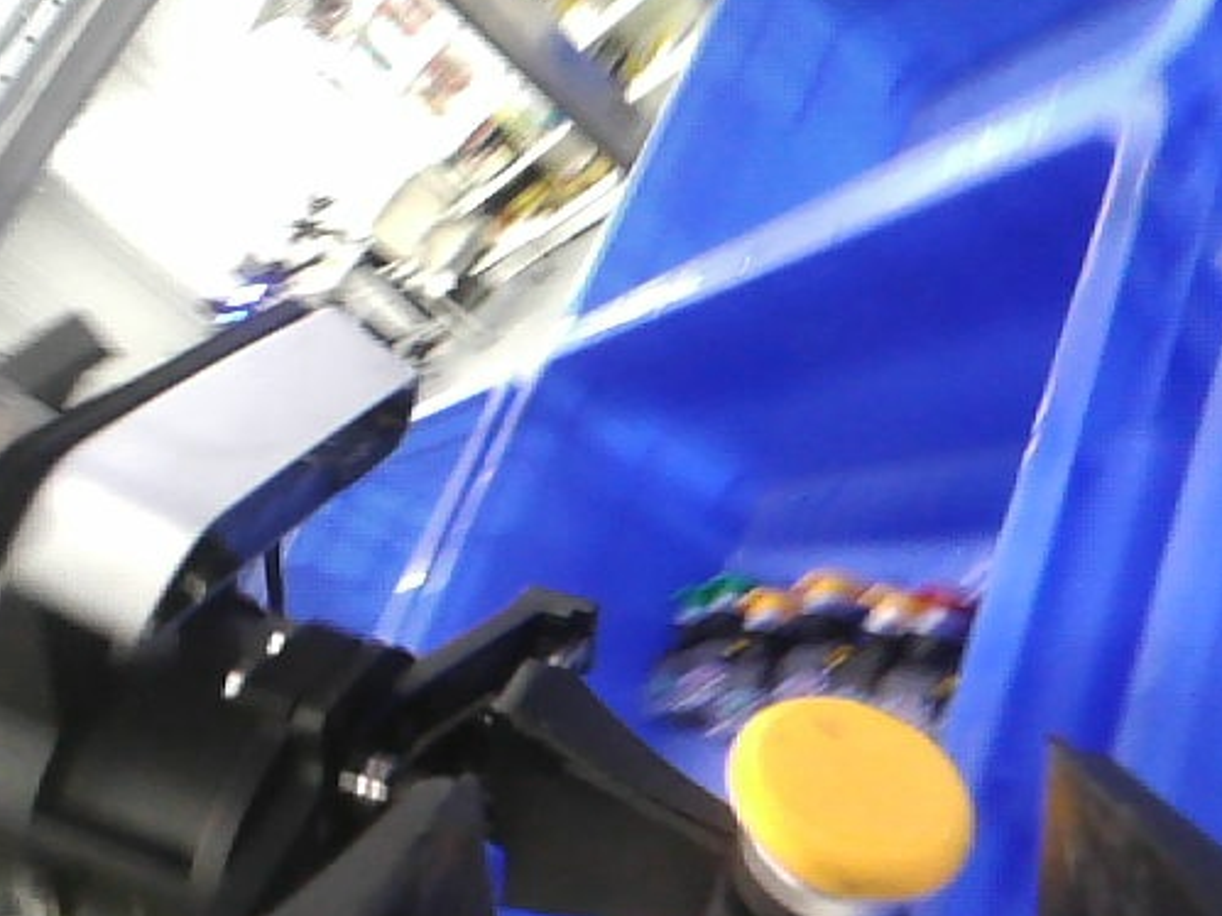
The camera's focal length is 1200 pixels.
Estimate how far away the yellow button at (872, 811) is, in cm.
16.3
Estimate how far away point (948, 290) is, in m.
0.427
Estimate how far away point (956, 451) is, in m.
0.558
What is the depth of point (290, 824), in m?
0.187
